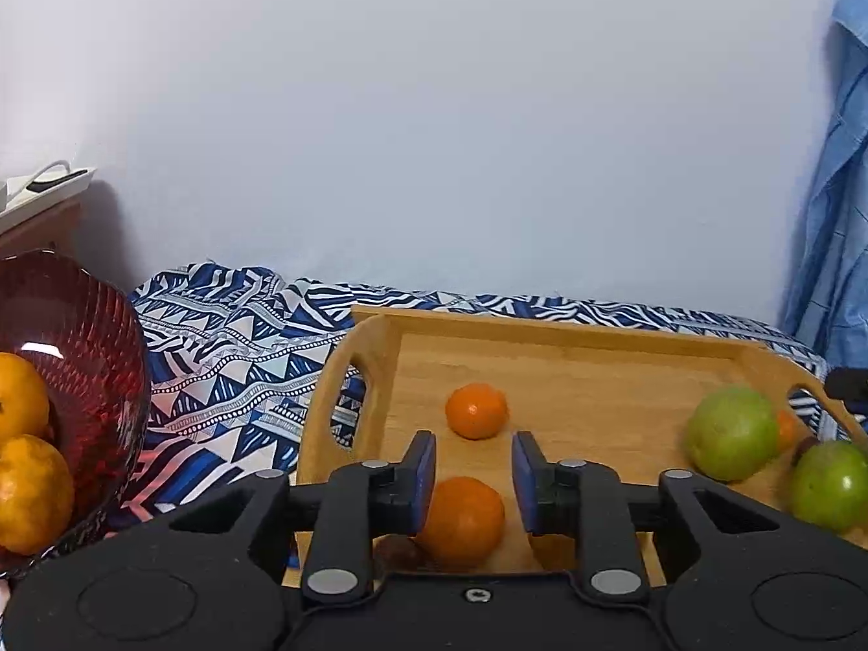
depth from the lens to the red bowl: 22.1 cm
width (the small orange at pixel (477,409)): 3.5 cm
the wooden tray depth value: 33.2 cm
